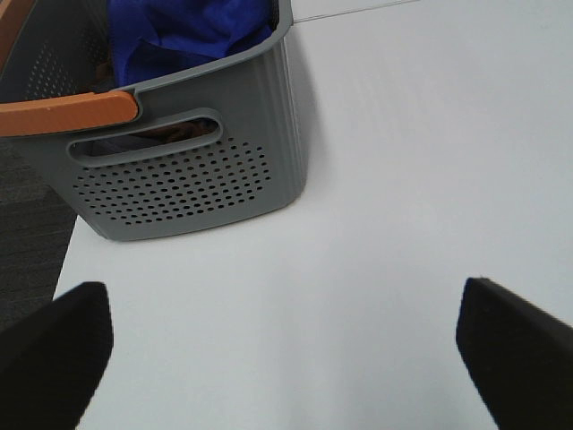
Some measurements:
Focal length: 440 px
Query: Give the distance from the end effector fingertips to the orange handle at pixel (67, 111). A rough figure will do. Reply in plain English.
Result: From the end effector fingertips to the orange handle at pixel (67, 111) it is 26cm.
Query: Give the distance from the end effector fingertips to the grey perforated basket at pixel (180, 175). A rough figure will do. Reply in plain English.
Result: From the end effector fingertips to the grey perforated basket at pixel (180, 175) it is 28cm.
